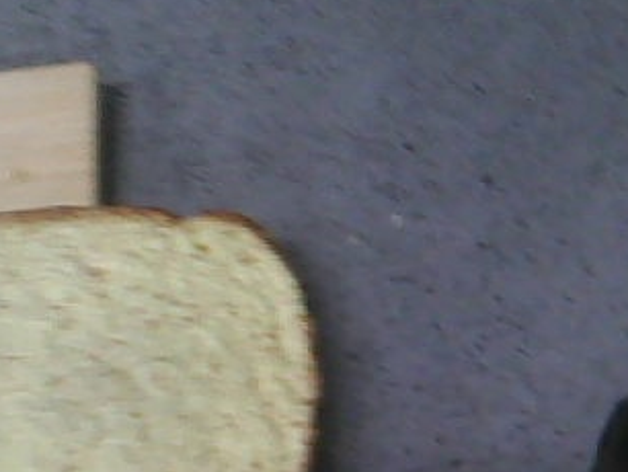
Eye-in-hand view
What's the distance to the bread located at (x=31, y=407) from the camera position? Round it.
=> Roughly 0.25 m from the viewpoint.
From where the camera is, is point (x=503, y=142) the more distant one compared to point (x=224, y=325)?
=> Yes.
Distance of point (x=349, y=288) from camera < 0.22 m?
=> No.
For this image, determine the depth of point (x=329, y=15). Round it.
=> 0.36 m or so.
Tell me the distance between the camera and point (x=434, y=253). Round it.
=> Point (x=434, y=253) sits about 0.31 m away.
Tell me how far it is between point (x=329, y=15) and point (x=503, y=142). Round it.
=> About 0.08 m apart.
How far is point (x=111, y=173) from where the picture was taken? Round it.
=> The depth is 0.32 m.
Estimate how far from the lens point (x=432, y=431) is. Round it.
=> I'd estimate 0.28 m.
